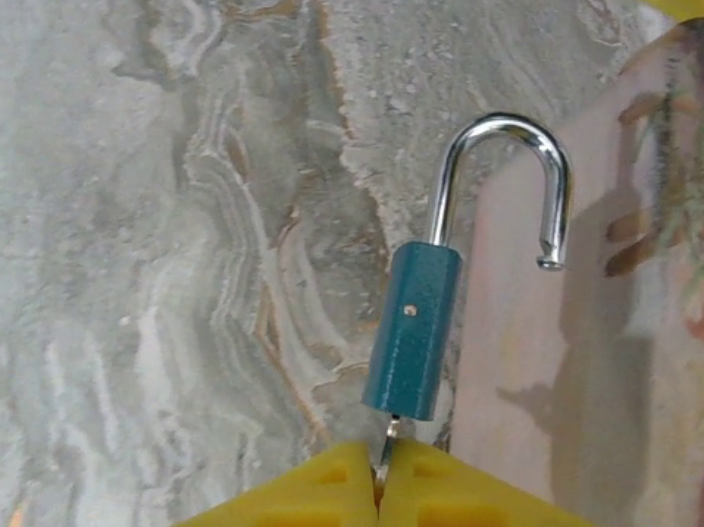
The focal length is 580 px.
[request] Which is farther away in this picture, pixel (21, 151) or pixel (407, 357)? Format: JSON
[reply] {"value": "pixel (21, 151)"}
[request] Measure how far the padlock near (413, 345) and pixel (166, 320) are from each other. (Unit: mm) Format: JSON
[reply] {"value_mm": 98}
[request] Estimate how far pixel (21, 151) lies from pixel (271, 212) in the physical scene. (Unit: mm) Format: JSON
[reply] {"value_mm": 70}
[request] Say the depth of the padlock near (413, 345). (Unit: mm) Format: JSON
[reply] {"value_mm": 82}
